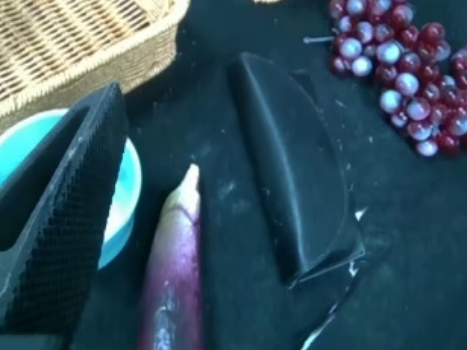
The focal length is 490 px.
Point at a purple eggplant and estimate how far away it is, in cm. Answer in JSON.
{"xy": [170, 344], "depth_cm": 27.6}
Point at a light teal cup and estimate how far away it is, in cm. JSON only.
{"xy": [21, 138], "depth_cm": 25.8}
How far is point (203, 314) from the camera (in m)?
0.325
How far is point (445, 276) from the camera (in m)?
0.383
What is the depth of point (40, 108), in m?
0.305
